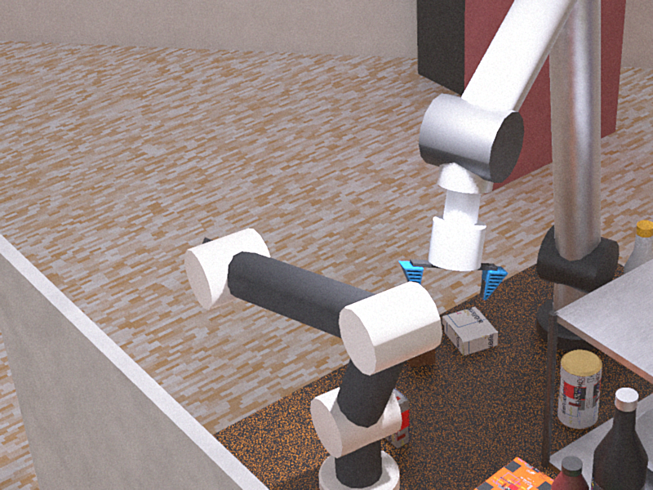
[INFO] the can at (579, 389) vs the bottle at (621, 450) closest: bottle
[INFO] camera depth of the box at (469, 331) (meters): 2.33
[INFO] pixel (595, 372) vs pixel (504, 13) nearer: pixel (595, 372)
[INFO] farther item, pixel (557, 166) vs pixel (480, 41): pixel (480, 41)
